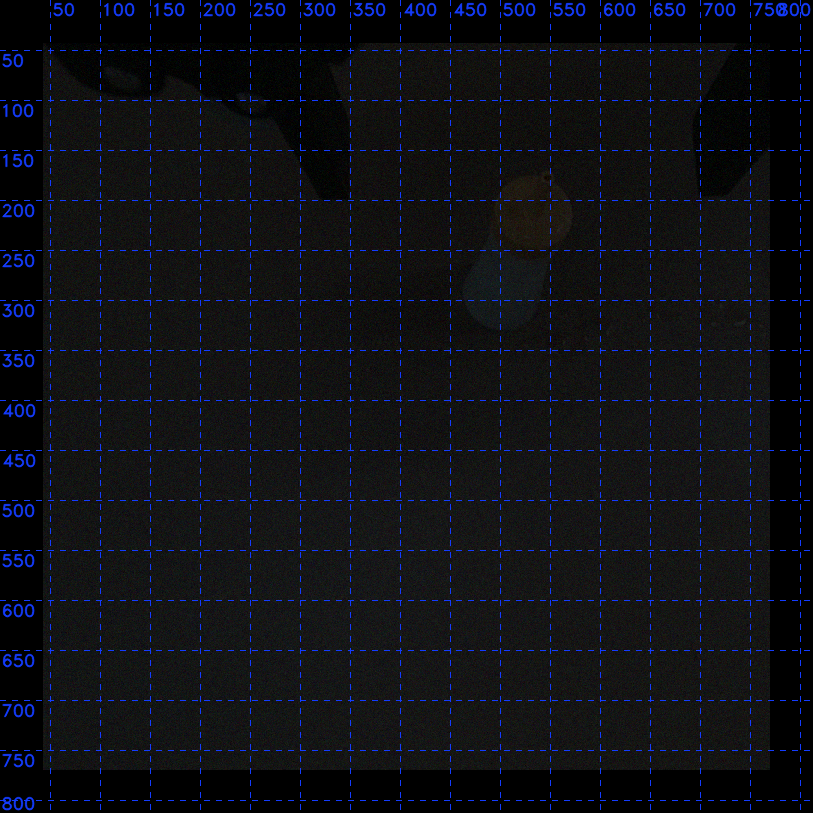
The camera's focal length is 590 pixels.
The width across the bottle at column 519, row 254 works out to 4.6 centimeters.
